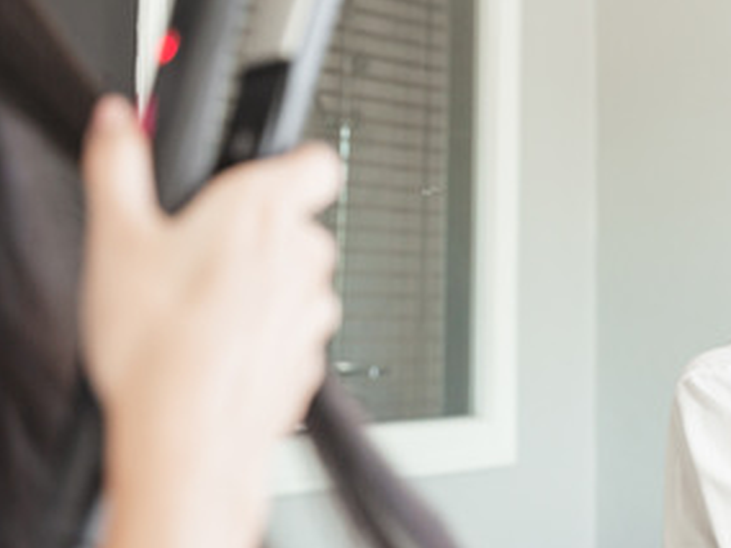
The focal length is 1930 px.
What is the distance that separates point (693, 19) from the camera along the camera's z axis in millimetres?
1528

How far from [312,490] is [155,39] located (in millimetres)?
446

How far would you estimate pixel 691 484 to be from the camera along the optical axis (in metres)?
1.49

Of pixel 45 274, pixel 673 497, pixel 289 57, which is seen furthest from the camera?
pixel 673 497

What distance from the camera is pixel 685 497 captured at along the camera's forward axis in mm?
1498

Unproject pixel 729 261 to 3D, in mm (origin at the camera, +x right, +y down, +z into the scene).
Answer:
(277, -10, 1471)

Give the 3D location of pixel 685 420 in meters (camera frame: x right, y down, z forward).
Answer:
(0.25, 0.11, 1.50)

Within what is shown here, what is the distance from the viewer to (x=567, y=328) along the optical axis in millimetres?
1584

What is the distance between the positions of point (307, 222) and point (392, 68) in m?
1.12

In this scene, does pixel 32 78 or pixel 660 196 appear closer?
pixel 32 78

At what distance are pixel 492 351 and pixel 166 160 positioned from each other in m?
1.11

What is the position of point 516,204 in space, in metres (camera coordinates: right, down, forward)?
(0.13, -0.06, 1.63)

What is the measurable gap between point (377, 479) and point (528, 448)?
1.01 meters

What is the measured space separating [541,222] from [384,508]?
1.02 m

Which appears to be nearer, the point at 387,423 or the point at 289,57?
the point at 289,57

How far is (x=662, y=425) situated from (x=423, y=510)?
939 millimetres

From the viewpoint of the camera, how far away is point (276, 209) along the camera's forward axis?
54cm

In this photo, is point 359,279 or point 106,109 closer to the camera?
point 106,109

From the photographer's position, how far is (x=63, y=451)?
0.57m

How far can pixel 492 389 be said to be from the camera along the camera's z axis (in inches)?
64.4

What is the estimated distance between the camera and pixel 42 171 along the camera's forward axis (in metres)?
0.66

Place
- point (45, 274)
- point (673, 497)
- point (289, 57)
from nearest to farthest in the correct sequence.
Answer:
point (289, 57), point (45, 274), point (673, 497)

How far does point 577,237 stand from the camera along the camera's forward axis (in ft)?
5.19
